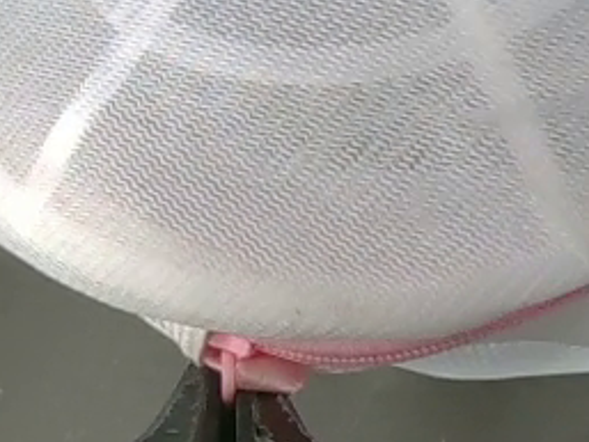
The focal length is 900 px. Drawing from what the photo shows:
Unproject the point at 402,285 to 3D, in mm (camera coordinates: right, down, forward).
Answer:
(14, 8, 116)

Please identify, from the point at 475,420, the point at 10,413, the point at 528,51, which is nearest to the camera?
the point at 528,51

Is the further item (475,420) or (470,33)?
(475,420)

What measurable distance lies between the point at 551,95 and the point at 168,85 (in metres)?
0.05

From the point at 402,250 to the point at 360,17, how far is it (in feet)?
0.10

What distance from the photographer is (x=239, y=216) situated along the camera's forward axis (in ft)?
0.38

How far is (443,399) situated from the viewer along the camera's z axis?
0.750 ft

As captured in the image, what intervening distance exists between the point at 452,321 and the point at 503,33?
0.04 metres

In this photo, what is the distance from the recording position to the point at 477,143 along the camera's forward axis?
11.5 cm

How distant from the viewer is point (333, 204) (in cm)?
11.6

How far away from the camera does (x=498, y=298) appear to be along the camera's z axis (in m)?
0.12

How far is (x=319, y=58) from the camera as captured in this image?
0.12m

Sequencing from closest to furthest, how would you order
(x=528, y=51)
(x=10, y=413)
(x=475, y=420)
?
(x=528, y=51)
(x=475, y=420)
(x=10, y=413)

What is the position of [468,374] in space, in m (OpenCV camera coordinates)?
(0.043, 0.038, 0.224)

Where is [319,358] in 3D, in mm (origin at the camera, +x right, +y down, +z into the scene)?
(3, 19, 125)

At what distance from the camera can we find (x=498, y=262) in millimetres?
116

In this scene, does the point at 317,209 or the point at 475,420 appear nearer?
the point at 317,209

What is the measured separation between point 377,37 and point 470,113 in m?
0.01

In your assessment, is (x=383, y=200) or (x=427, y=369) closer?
(x=383, y=200)

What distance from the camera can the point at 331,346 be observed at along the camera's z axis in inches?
4.76

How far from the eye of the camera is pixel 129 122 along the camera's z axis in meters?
0.12
